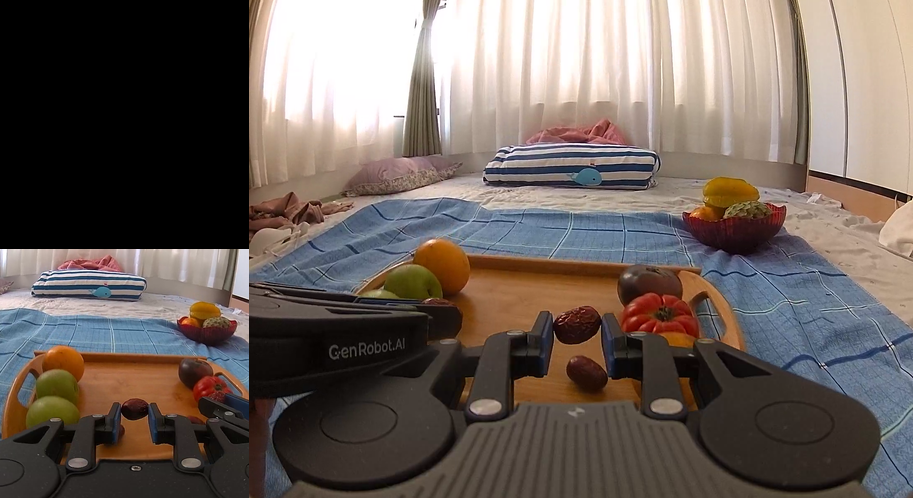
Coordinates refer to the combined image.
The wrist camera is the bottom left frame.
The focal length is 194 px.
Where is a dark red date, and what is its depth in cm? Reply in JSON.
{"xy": [134, 408], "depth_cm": 15.0}
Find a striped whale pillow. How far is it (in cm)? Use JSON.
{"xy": [90, 285], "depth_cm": 106.1}
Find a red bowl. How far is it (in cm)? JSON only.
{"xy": [206, 331], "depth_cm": 56.9}
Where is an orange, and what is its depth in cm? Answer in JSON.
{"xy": [63, 362], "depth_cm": 25.5}
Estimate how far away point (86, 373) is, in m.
0.335
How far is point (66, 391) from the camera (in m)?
0.215
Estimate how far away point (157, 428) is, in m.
0.100
